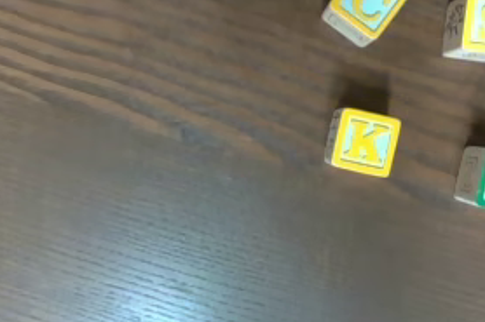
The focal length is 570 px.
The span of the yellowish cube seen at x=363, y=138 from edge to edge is 0.033 meters.
